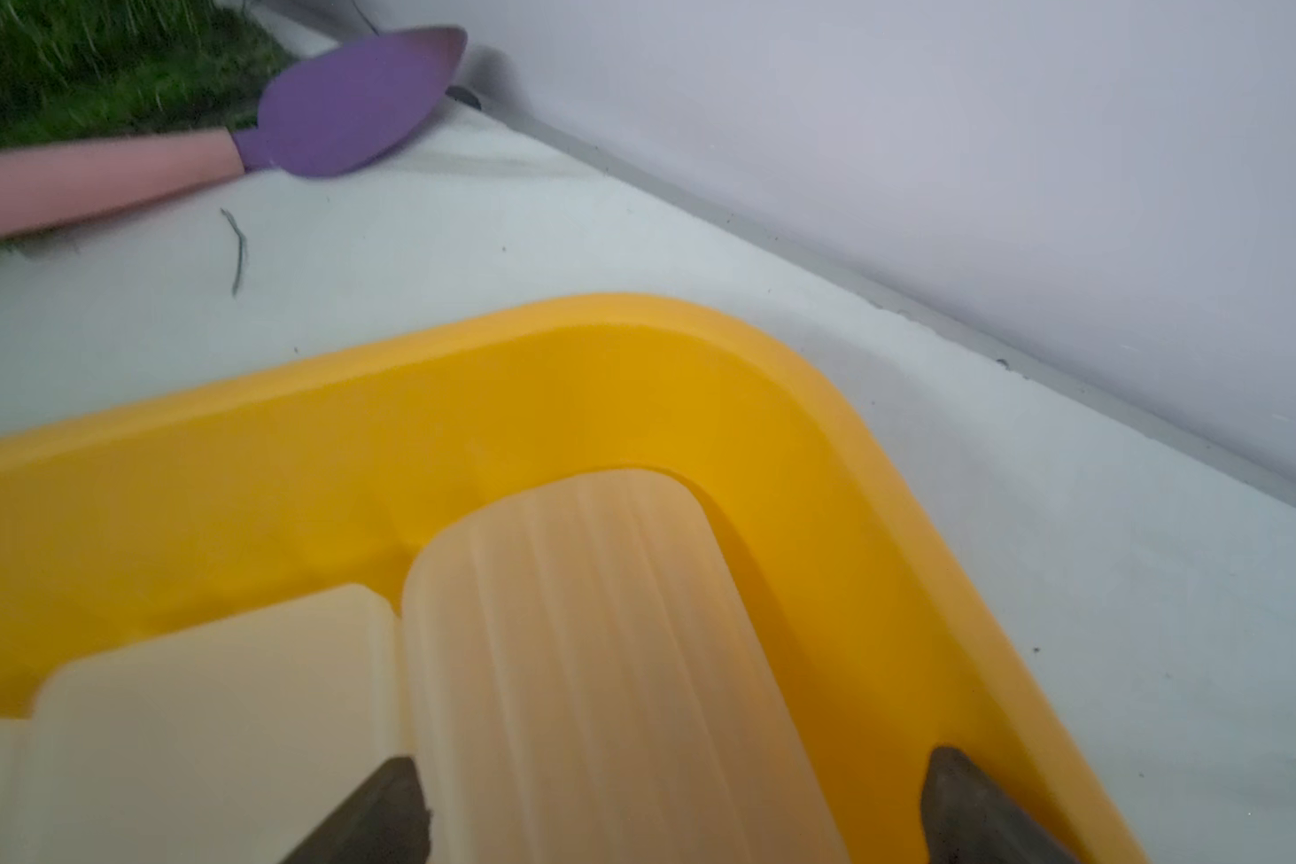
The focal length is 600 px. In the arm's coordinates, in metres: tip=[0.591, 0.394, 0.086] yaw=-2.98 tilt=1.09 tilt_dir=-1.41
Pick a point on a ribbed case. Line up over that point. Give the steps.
Ribbed case: pixel (609, 710)
Going straight down, the gripper lands at: (668, 811)
Gap right in the picture ≈ -0.012 m
Gap up in the picture ≈ 0.018 m
Picture right, in the arm's axes = (cos(yaw), sin(yaw)) = (cos(-2.98), sin(-2.98)) = (-0.987, -0.161)
Picture up, in the arm's axes = (-sin(yaw), cos(yaw)) = (0.161, -0.987)
Move = gap right · picture right + gap up · picture up = -0.012 · (-0.987, -0.161) + 0.018 · (0.161, -0.987) = (0.015, -0.016) m
Goal = tip + move = (0.591, 0.394) + (0.015, -0.016) = (0.606, 0.378) m
Length of the move = √(0.015² + (-0.016)²) = 0.022 m
Already lined up (within 0.02 m)? 0.022 ≥ 0.02, so no
